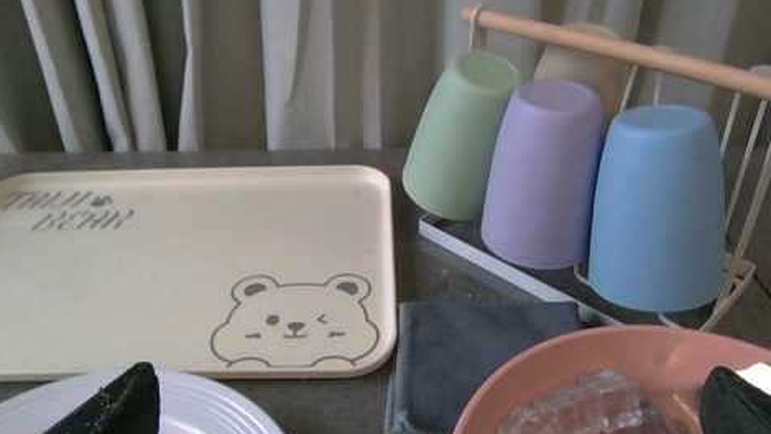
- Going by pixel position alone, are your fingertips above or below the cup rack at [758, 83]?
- below
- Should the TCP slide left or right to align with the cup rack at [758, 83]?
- right
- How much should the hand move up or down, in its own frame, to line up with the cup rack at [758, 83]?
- 0.039 metres down
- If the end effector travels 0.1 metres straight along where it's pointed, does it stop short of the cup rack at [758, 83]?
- yes
